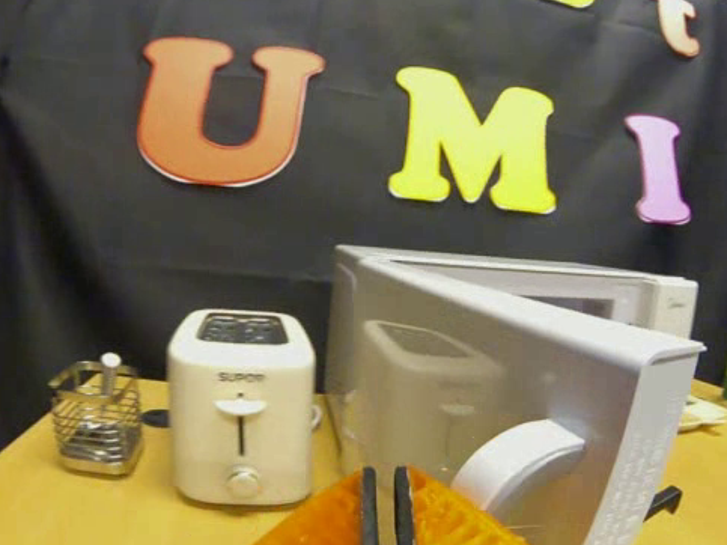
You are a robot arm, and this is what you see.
(1) What depth does the camera see point (x=229, y=152) at?
(A) 276 centimetres (B) 77 centimetres (C) 145 centimetres (D) 40 centimetres
Solution: B
(2) Tell me how far into the scene point (x=151, y=80) sits, measured from the camera.
(A) 39 centimetres (B) 72 centimetres
Solution: B
(3) In terms of distance to the camera, which is greater: point (x=142, y=402) or point (x=641, y=83)?
(A) point (x=142, y=402) (B) point (x=641, y=83)
Solution: B
(4) Work out whether point (x=211, y=478) or point (x=366, y=506) is the more distant one.
(A) point (x=366, y=506) (B) point (x=211, y=478)
Solution: B
(5) What's the depth of point (x=157, y=146) in this frame?
(A) 17 centimetres (B) 73 centimetres (C) 35 centimetres (D) 8 centimetres
Solution: B
(6) Tell me the distance between point (x=151, y=80) and point (x=229, y=152).
(A) 21 centimetres (B) 59 centimetres (C) 35 centimetres
Solution: A
